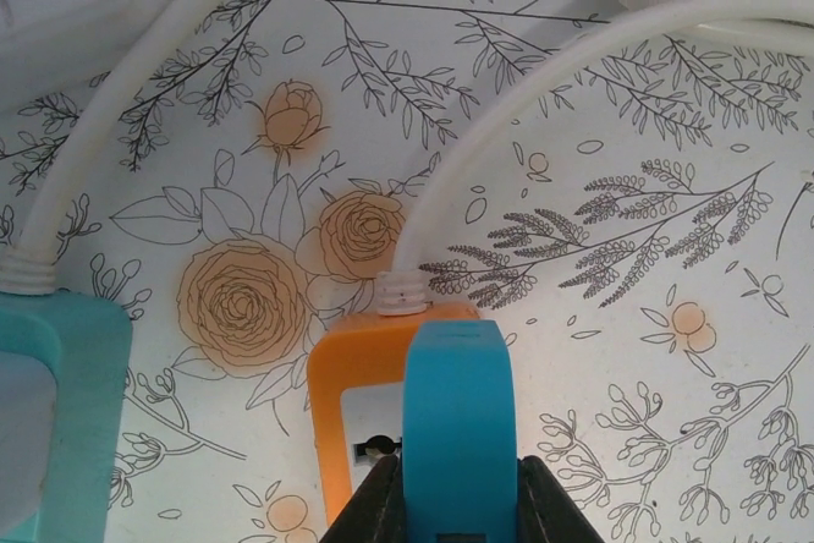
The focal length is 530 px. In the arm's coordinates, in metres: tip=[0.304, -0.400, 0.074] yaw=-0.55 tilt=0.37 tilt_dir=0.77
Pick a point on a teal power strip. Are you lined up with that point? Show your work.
Teal power strip: pixel (67, 329)
Spot straight below the gripper: (459, 483)
Offset right in the picture ≈ -0.092 m
Offset up in the picture ≈ 0.023 m
Picture right, in the arm's axes = (cos(yaw), sin(yaw)) = (cos(-0.55), sin(-0.55)) = (0.853, -0.523)
Picture up, in the arm's axes = (-sin(yaw), cos(yaw)) = (0.523, 0.853)
Move = offset right × picture right + offset up × picture up = -0.092 × (0.853, -0.523) + 0.023 × (0.523, 0.853) = (-0.066, 0.068) m
Goal = tip + move = (0.304, -0.400) + (-0.066, 0.068) = (0.238, -0.332) m
Distance to move = √((-0.066)² + 0.068²) = 0.095 m
Lined up (within 0.02 m)? 0.095 ≥ 0.02, so no
